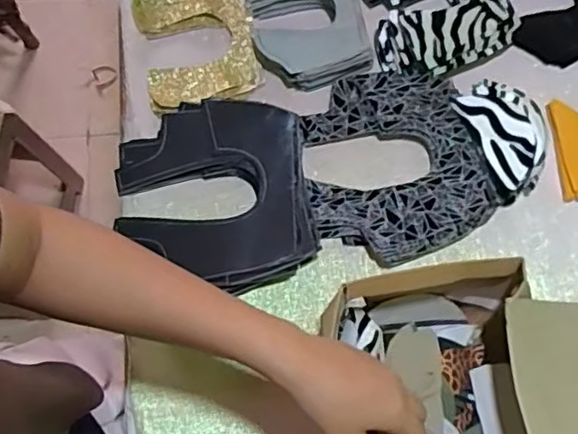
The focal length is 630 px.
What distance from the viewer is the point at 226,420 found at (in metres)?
0.564

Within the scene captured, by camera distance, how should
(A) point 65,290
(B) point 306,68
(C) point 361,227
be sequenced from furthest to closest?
(B) point 306,68 → (C) point 361,227 → (A) point 65,290

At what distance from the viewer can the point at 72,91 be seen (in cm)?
147.3

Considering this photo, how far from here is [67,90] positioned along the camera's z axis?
1.475 metres

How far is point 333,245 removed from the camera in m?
0.629

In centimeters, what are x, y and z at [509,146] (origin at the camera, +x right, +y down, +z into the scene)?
(21.6, -6.9, 62.8)

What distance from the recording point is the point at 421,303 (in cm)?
57.6

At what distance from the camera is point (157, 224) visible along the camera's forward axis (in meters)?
0.601

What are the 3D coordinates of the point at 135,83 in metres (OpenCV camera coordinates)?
(-0.165, -0.144, 0.669)

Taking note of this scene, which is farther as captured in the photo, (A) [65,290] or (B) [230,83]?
(B) [230,83]

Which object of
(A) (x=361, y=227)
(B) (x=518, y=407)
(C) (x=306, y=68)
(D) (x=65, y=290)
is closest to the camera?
(D) (x=65, y=290)

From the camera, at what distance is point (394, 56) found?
2.234 ft

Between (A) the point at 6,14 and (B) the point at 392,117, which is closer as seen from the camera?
(B) the point at 392,117

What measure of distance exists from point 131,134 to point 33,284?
28.8 cm

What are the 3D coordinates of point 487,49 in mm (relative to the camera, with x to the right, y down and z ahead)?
(212, -180, 683)

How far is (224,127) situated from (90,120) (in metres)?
0.915

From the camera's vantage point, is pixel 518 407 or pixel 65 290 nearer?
pixel 65 290

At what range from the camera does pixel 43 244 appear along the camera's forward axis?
1.254ft

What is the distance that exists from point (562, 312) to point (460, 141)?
0.623 feet

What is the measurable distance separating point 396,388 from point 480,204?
25.2 cm

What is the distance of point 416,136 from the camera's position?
0.655 m

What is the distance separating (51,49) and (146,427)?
120.8cm

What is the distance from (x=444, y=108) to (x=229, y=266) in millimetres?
279
